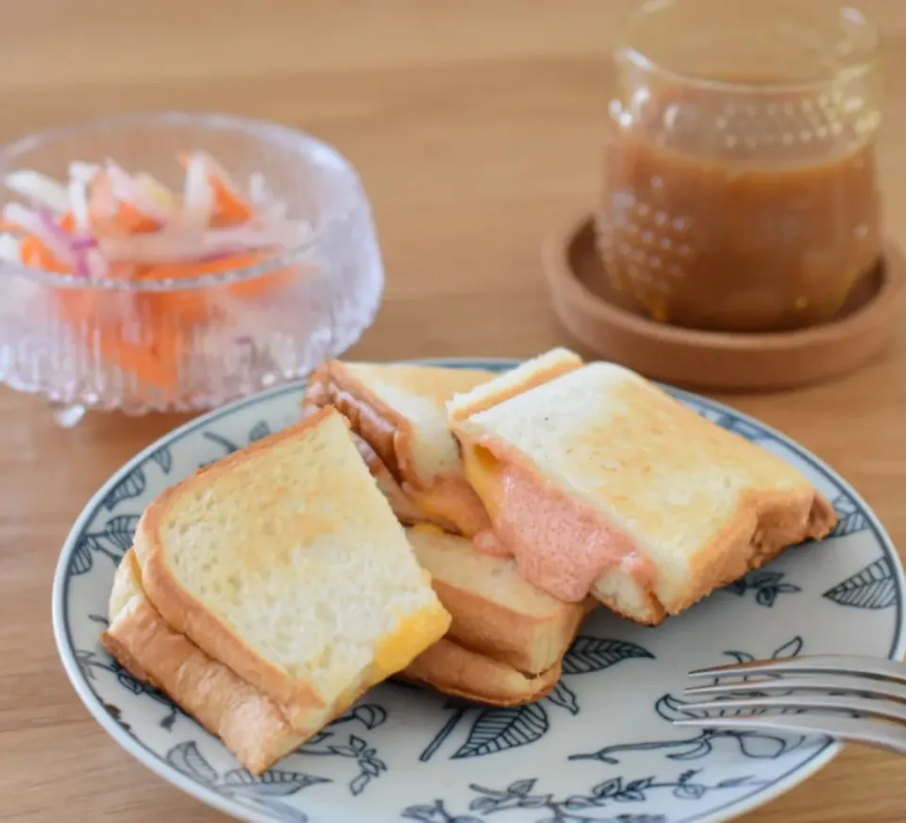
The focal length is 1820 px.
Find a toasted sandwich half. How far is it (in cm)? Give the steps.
Position in the image: (625, 490)
Endpoints: (455, 433), (829, 532)
Apparent span = √((829 - 455)² + (532 - 433)²) = 387 px
Actual span ≈ 9.0 cm
Distance from the camera = focal length · actual span / apparent span = 1820 · 9.0 / 387 = 42.3 cm
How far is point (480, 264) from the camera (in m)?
0.598
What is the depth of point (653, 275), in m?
0.538
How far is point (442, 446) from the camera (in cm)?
44.1
